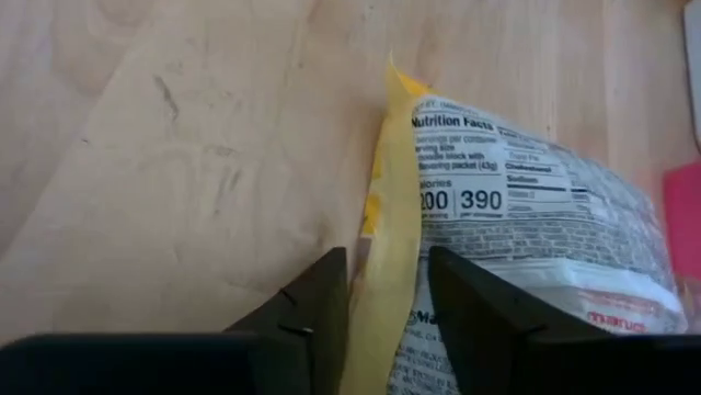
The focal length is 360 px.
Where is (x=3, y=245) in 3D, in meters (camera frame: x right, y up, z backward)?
(-0.080, -0.011, -0.080)

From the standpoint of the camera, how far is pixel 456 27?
17.1 cm

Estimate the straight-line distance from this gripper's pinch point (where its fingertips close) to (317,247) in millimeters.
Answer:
23

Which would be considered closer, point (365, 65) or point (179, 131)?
point (179, 131)

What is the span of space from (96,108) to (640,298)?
6.36 inches

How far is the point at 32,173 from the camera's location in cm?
8.5

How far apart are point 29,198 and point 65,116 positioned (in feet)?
0.073

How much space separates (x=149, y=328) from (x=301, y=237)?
0.155 feet

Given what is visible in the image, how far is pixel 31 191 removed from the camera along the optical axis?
0.277 ft

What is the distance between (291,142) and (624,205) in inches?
4.46

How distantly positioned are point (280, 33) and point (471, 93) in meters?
0.091

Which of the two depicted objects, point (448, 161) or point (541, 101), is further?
point (541, 101)

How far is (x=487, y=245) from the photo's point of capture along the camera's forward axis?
0.315ft

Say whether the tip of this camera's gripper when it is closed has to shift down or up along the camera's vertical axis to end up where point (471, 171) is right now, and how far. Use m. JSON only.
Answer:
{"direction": "up", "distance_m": 0.026}

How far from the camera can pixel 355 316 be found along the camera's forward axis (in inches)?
3.70

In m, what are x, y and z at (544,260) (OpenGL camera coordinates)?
(0.052, -0.017, -0.095)

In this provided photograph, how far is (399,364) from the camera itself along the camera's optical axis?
0.291ft

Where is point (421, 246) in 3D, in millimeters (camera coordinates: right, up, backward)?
(19, -13, -97)

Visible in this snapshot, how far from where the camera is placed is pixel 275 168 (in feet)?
0.374

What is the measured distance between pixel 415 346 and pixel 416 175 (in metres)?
0.046

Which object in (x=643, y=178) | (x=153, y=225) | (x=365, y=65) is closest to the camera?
(x=153, y=225)

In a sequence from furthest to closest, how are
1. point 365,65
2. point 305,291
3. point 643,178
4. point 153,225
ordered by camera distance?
point 643,178, point 365,65, point 153,225, point 305,291

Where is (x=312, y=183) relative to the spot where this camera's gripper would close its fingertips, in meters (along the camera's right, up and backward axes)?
(-0.024, 0.023, -0.009)

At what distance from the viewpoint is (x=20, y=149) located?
8.5 cm

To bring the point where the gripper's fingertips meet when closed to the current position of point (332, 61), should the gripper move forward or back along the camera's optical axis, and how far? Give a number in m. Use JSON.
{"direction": "forward", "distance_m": 0.024}

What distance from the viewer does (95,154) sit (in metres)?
0.092

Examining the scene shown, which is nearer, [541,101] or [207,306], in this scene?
[207,306]
